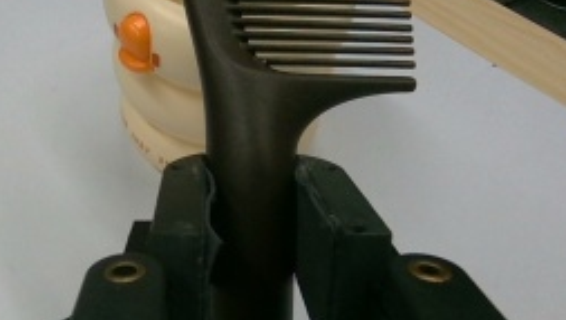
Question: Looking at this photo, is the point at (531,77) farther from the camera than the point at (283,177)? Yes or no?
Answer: Yes

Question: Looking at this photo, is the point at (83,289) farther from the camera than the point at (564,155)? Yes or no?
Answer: No

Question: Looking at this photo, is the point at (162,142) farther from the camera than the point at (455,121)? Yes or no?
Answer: No

